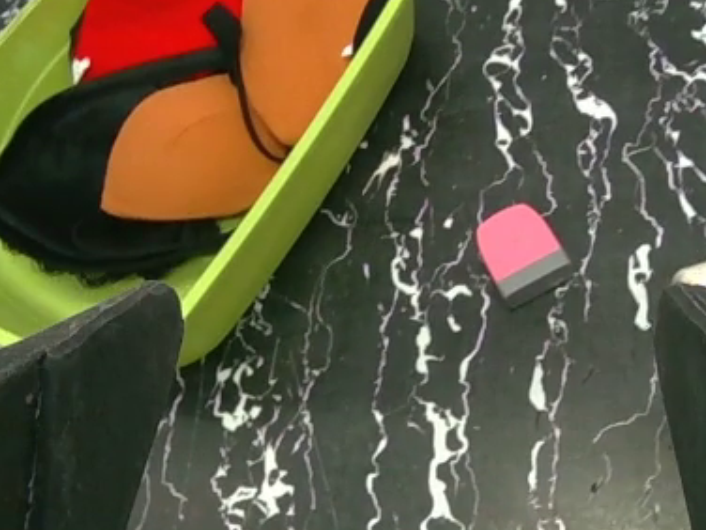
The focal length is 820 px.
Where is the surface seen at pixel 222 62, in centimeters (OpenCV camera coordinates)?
(-9.2, -14.6, 59.2)

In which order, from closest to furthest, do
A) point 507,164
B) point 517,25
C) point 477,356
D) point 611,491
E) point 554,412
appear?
point 611,491
point 554,412
point 477,356
point 507,164
point 517,25

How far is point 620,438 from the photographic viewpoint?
1.377 feet

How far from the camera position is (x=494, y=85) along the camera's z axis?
541 mm

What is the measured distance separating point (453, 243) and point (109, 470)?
396 millimetres

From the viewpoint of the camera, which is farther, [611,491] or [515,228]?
[515,228]

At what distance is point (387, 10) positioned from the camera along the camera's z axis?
492 mm

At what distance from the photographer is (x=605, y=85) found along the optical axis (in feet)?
1.679

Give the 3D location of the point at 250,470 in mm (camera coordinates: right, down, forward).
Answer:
(-56, 117, 486)

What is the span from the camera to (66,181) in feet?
1.875

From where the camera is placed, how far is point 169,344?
0.147 meters

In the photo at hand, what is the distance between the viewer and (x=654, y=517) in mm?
399

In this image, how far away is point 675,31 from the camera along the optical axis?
51.1 cm

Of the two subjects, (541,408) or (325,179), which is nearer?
(541,408)

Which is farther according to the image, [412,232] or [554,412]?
[412,232]

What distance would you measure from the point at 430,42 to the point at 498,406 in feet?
0.887

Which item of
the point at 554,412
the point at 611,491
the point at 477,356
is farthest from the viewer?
the point at 477,356

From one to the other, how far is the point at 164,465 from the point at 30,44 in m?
0.324

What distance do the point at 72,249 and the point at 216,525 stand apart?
193mm

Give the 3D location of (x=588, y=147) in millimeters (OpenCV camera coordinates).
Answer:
(149, -74, 498)

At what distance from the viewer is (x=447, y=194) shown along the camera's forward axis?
51.7cm

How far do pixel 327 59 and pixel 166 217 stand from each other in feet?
0.482

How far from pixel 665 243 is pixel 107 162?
37.0 centimetres
